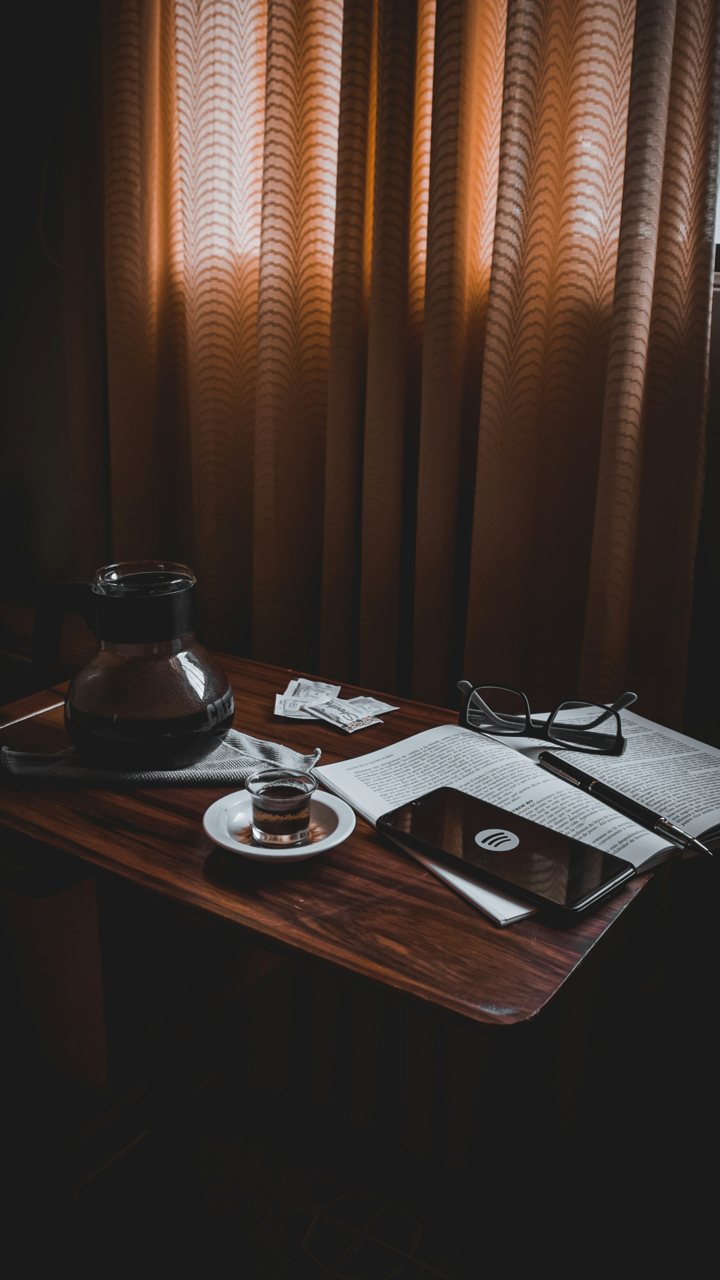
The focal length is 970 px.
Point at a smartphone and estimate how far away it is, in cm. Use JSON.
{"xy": [508, 851], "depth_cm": 62.1}
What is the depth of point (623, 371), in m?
0.892
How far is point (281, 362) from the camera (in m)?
1.133
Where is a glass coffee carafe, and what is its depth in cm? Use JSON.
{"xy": [136, 668], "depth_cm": 73.8}
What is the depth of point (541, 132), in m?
0.920
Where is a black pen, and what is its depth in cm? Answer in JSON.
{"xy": [621, 803], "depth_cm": 68.4}
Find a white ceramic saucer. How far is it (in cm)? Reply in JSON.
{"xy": [240, 818], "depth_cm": 67.4}
